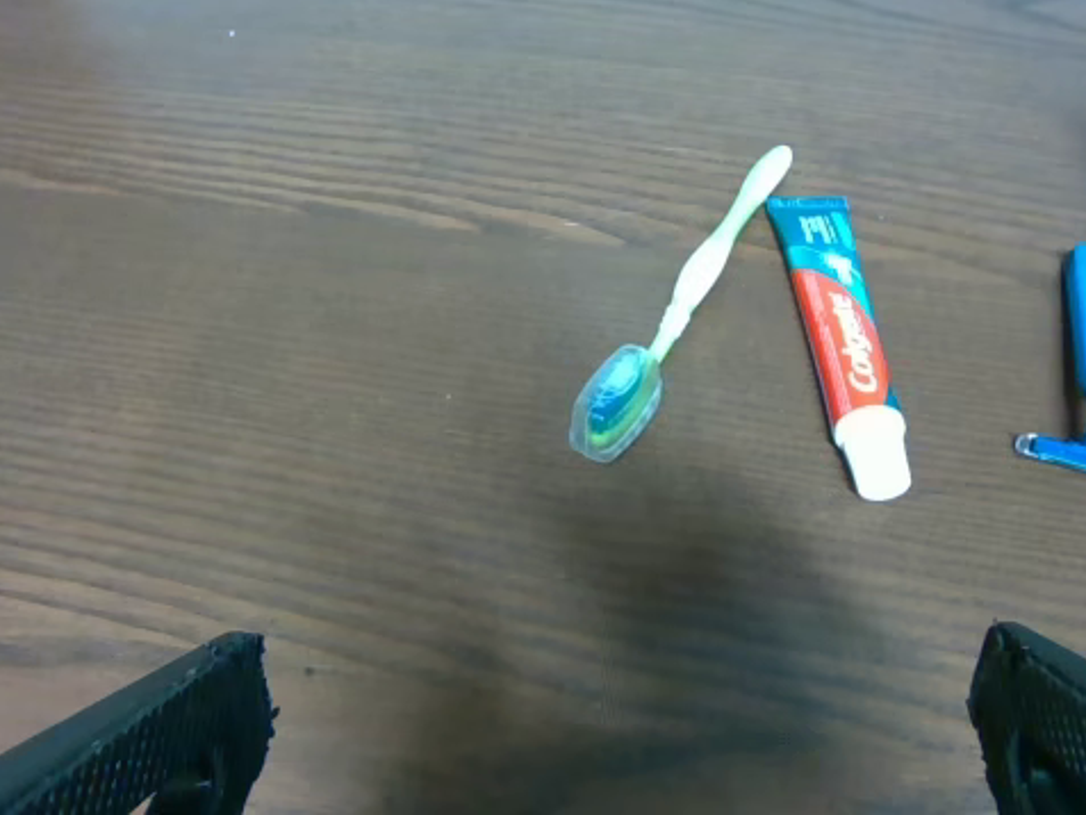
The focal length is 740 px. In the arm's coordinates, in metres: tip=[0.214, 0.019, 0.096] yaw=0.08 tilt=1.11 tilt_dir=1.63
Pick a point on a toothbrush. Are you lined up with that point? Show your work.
Toothbrush: pixel (618, 401)
Going straight down, the gripper lands at: (584, 811)
Offset right in the picture ≈ 0.008 m
Offset up in the picture ≈ 0.113 m
Picture right, in the arm's axes = (cos(yaw), sin(yaw)) = (cos(0.08), sin(0.08)) = (0.997, 0.080)
Picture up, in the arm's axes = (-sin(yaw), cos(yaw)) = (-0.080, 0.997)
Move = offset right × picture right + offset up × picture up = 0.008 × (0.997, 0.080) + 0.113 × (-0.080, 0.997) = (-0.001, 0.113) m
Goal = tip + move = (0.214, 0.019) + (-0.001, 0.113) = (0.213, 0.132) m
Distance to move = √((-0.001)² + 0.113²) = 0.113 m
Lined up (within 0.02 m)? 0.113 ≥ 0.02, so no
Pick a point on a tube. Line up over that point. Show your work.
Tube: pixel (811, 226)
Going straight down, the gripper lands at: (584, 811)
Offset right in the picture ≈ 0.086 m
Offset up in the picture ≈ 0.205 m
Picture right, in the arm's axes = (cos(yaw), sin(yaw)) = (cos(0.08), sin(0.08)) = (0.997, 0.080)
Picture up, in the arm's axes = (-sin(yaw), cos(yaw)) = (-0.080, 0.997)
Move = offset right × picture right + offset up × picture up = 0.086 × (0.997, 0.080) + 0.205 × (-0.080, 0.997) = (0.069, 0.211) m
Goal = tip + move = (0.214, 0.019) + (0.069, 0.211) = (0.283, 0.230) m
Distance to move = √(0.069² + 0.211²) = 0.222 m
Lined up to begin with (within 0.02 m)? 0.222 ≥ 0.02, so no
